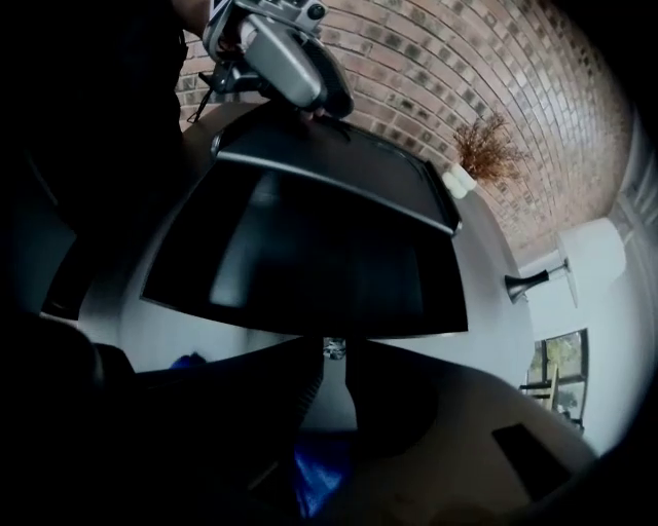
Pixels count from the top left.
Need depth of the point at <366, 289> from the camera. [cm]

16.4 cm

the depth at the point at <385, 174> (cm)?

14.1 cm

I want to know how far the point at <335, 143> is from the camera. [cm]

14.1 cm

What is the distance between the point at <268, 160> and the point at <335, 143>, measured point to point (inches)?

3.2 in

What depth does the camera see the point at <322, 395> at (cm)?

11.0 cm

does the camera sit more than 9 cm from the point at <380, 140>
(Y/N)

Y

